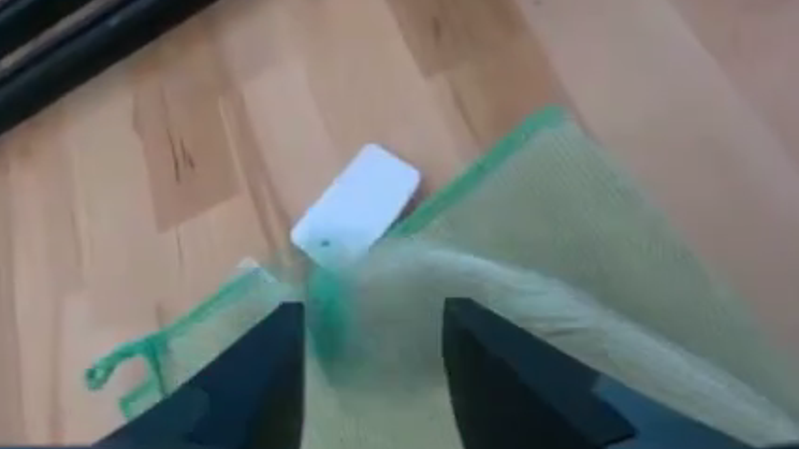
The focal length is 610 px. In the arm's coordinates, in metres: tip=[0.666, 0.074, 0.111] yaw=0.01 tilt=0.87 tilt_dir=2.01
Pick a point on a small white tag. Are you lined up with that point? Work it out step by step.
Small white tag: pixel (343, 223)
Spot straight below the gripper: (488, 397)
Error right in the picture ≈ -0.044 m
Error up in the picture ≈ 0.065 m
Picture right, in the arm's axes = (cos(yaw), sin(yaw)) = (cos(0.01), sin(0.01)) = (1.000, 0.010)
Picture up, in the arm's axes = (-sin(yaw), cos(yaw)) = (-0.010, 1.000)
Move = error right × picture right + error up × picture up = -0.044 × (1.000, 0.010) + 0.065 × (-0.010, 1.000) = (-0.045, 0.065) m
Target = tip + move = (0.666, 0.074) + (-0.045, 0.065) = (0.621, 0.139) m
Length of the move = √((-0.045)² + 0.065²) = 0.079 m
Lined up (within 0.02 m)? 0.079 ≥ 0.02, so no
